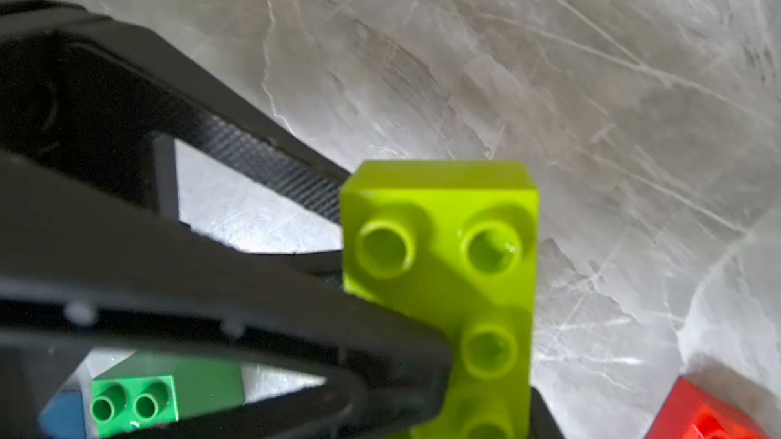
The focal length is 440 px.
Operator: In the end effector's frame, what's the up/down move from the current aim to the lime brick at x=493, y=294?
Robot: You need 4 centimeters up.
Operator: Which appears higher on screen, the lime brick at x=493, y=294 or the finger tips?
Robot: In the camera image, the lime brick at x=493, y=294 appears higher than the finger tips.
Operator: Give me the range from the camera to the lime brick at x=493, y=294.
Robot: Roughly 7 centimeters from the viewpoint.
